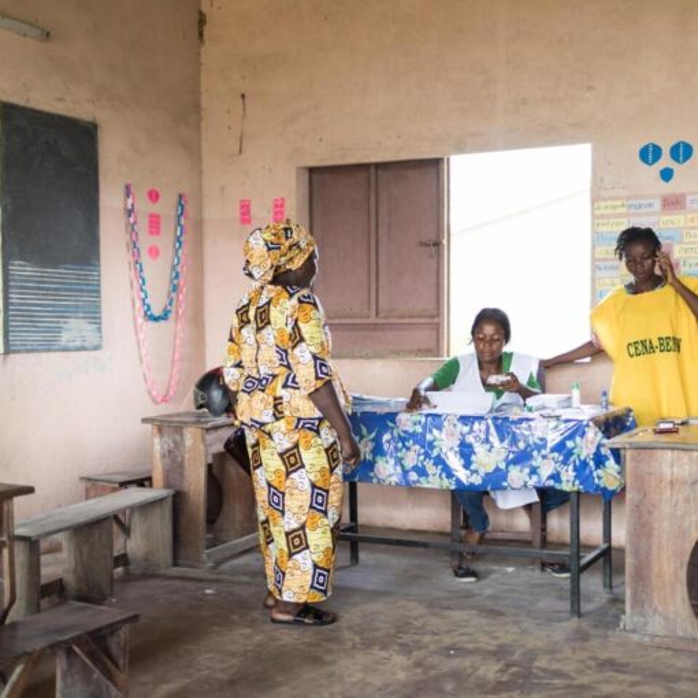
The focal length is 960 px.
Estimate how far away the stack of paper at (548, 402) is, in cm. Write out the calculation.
Opposite edges: (525, 403), (571, 399)
Real size ≈ 22.9 cm
Apparent size = √((571 − 525)² + (403 − 399)²) = 46 px
Depth = focal length × real size ÷ apparent size = 960 × 22.9 ÷ 46 = 477.9 cm
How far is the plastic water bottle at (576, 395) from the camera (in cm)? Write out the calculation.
Opposite edges: (575, 383), (576, 408)
Real size ≈ 12.2 cm
Apparent size = √((576 − 575)² + (408 − 383)²) = 25 px
Depth = focal length × real size ÷ apparent size = 960 × 12.2 ÷ 25 = 468.5 cm
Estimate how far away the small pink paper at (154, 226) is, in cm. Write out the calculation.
Opposite edges: (154, 213), (154, 236)
Real size ≈ 15.2 cm
Apparent size = 236 − 213 = 23 px
Depth = focal length × real size ÷ apparent size = 960 × 15.2 ÷ 23 = 634.4 cm
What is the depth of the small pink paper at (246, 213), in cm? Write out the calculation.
Opposite edges: (244, 198), (245, 225)
Real size ≈ 18.2 cm
Apparent size = √((245 − 244)² + (225 − 198)²) = 27 px
Depth = focal length × real size ÷ apparent size = 960 × 18.2 ÷ 27 = 647.1 cm
